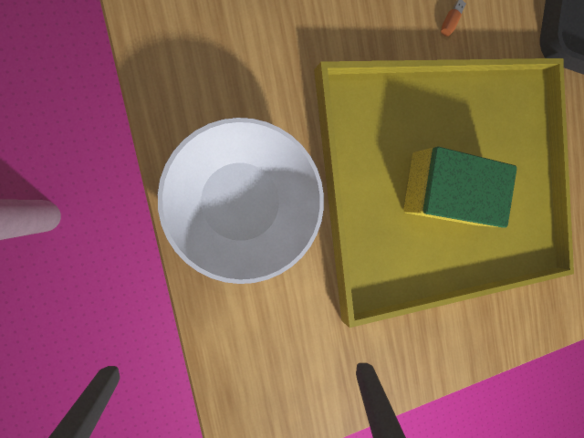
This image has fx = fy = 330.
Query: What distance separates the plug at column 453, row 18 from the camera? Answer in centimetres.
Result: Roughly 29.4 centimetres.
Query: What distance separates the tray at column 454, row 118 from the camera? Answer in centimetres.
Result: Roughly 30.8 centimetres.
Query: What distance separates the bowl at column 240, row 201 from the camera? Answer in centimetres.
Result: Roughly 25.8 centimetres.
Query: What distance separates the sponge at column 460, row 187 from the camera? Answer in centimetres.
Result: Roughly 27.3 centimetres.
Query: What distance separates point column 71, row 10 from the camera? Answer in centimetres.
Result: Roughly 92.3 centimetres.
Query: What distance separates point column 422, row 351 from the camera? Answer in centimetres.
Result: Roughly 31.4 centimetres.
